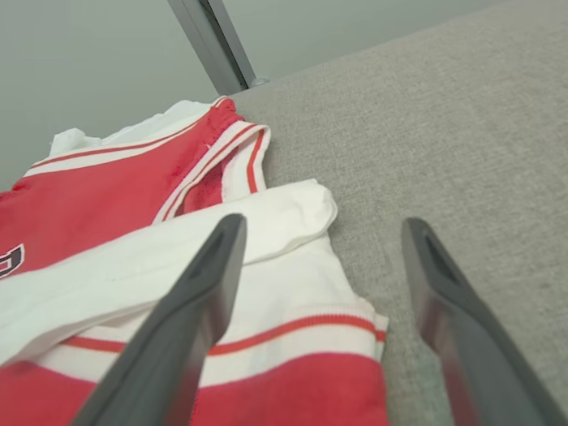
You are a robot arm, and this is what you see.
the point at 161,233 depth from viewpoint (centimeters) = 17.3
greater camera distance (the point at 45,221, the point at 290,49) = point at 290,49
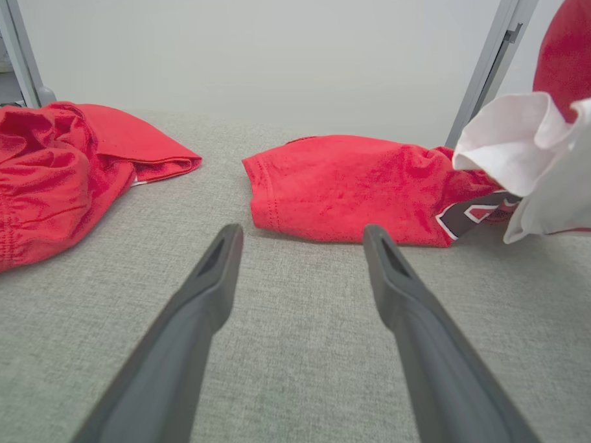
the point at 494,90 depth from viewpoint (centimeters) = 61.0
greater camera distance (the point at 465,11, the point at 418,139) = point at 418,139
